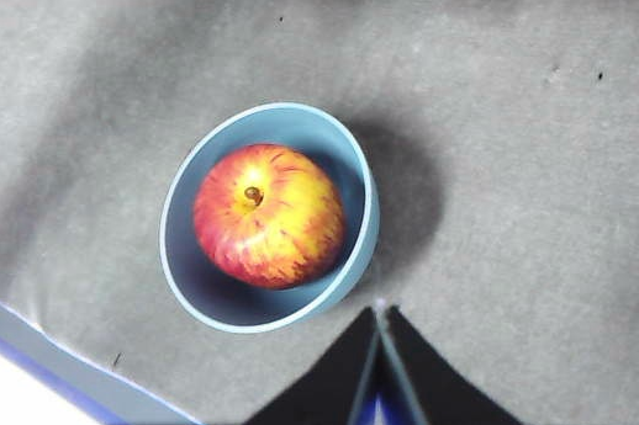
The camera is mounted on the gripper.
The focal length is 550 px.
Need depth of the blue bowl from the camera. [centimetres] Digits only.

29.2

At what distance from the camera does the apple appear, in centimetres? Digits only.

26.8

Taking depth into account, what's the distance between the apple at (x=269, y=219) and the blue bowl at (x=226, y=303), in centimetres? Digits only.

5.8

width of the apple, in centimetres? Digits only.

7.8

